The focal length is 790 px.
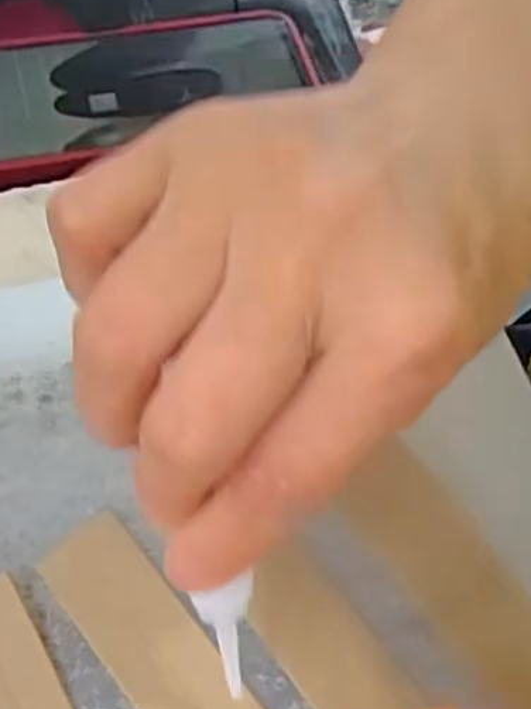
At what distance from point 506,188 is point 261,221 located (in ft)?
0.18

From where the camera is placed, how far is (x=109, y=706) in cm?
19.9

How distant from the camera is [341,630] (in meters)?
0.21

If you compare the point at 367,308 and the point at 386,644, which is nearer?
the point at 367,308

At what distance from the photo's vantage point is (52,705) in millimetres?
198

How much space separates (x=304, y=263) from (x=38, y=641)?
5.36 inches

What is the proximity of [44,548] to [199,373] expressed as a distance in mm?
117

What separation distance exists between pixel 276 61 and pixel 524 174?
0.25 m

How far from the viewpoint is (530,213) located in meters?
0.17

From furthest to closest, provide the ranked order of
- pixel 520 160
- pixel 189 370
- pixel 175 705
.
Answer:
pixel 175 705 → pixel 520 160 → pixel 189 370

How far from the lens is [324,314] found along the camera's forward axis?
0.452 feet

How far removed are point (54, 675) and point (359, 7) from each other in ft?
5.79

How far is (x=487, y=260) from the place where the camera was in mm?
152

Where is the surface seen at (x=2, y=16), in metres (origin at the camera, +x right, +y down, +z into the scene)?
(-0.132, -0.166, 0.422)

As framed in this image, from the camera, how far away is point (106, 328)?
0.14 metres

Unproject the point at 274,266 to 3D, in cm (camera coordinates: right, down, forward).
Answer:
(0.1, -1.4, 13.7)

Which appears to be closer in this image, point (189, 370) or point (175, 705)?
point (189, 370)

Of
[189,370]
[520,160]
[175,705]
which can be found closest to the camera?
[189,370]

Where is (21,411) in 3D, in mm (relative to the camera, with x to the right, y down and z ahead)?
(-78, 18, 249)

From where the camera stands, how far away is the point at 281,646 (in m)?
0.21

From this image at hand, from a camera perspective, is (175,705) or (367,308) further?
(175,705)

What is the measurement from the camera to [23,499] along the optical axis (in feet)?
0.76
